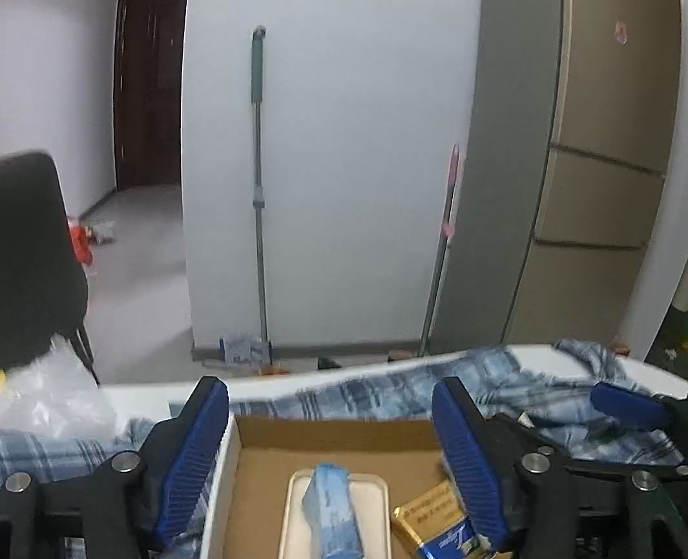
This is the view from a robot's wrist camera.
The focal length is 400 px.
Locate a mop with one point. (x=260, y=193)
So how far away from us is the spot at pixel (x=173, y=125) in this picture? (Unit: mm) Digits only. 3313
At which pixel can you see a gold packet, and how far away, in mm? (x=451, y=545), 211 mm
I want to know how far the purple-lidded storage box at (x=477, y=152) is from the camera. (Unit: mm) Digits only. Not visible
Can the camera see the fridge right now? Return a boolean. True
